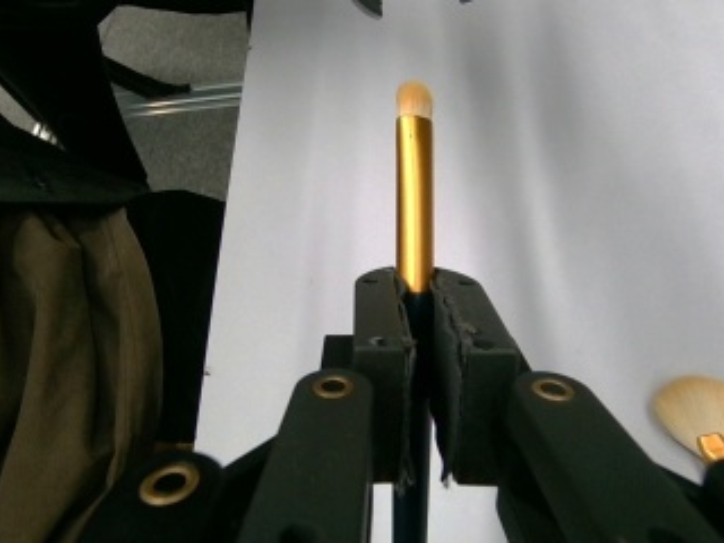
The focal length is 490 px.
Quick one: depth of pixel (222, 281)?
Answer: The camera is 22.7 cm from pixel (222, 281).
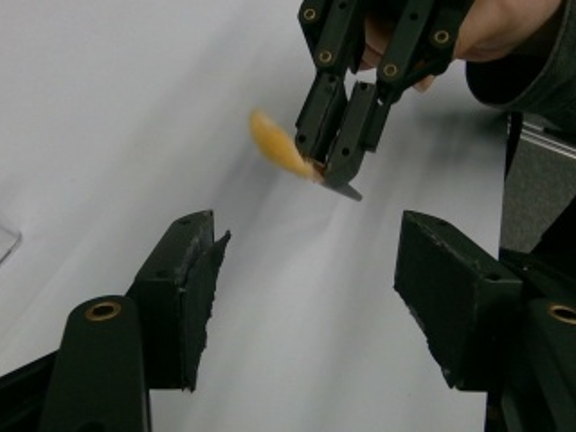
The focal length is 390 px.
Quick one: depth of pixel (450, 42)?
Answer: The camera is 14.9 cm from pixel (450, 42).
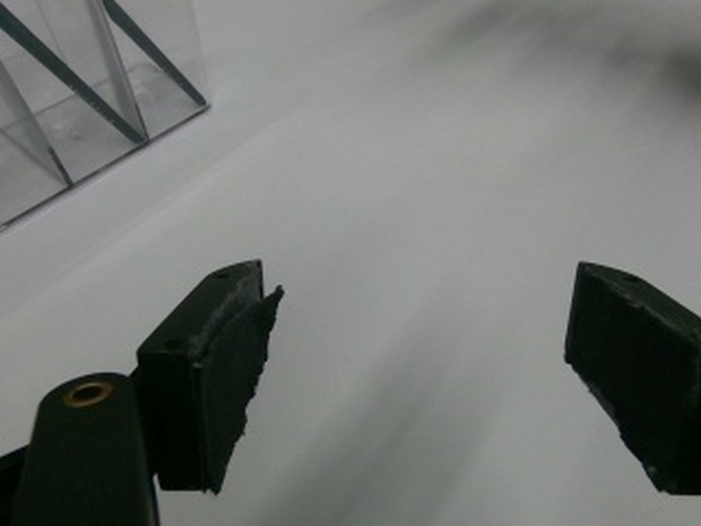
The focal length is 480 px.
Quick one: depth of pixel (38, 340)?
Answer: The camera is 18.2 cm from pixel (38, 340).
